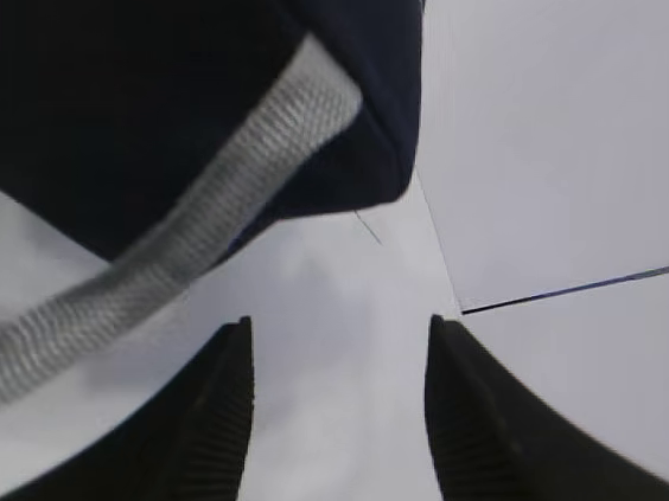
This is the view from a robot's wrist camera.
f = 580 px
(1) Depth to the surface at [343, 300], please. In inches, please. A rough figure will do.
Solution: 17 in
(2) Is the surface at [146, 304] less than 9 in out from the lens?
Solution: yep
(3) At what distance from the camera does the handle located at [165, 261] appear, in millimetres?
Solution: 132 mm
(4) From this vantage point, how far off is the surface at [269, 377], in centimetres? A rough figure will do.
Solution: 35 cm
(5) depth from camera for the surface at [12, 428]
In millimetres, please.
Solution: 253 mm
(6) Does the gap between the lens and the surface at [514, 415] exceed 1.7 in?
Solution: yep
